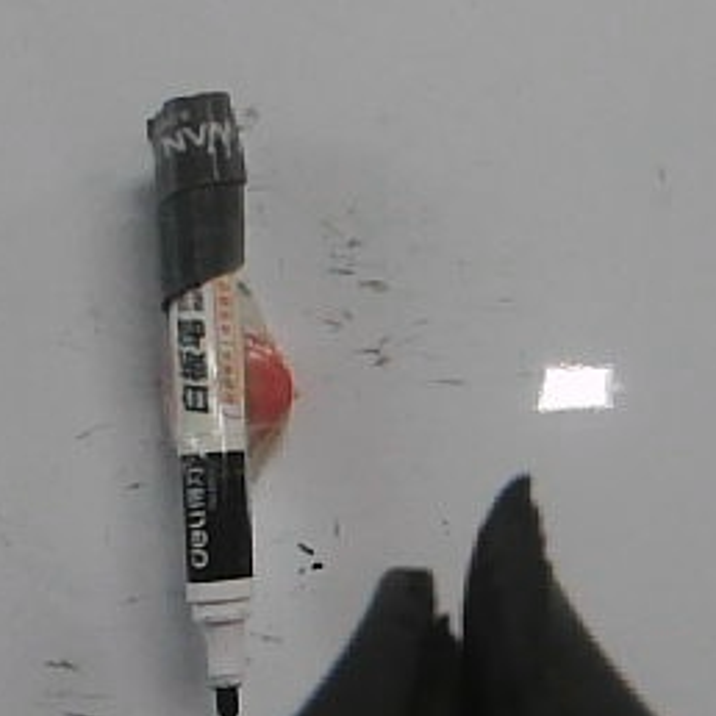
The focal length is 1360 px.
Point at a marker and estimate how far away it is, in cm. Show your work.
Position in the image: (198, 142)
Edge pixels: (167, 411), (244, 406)
Apparent size = sqrt((244 - 167)^2 + (411 - 406)^2) = 77 px
Real size: about 1.7 cm
Distance = focal length * real size / apparent size = 1360 * 1.7 / 77 = 30.0 cm
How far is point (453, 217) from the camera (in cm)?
33.2
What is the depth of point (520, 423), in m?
0.33
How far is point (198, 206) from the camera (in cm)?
30.2
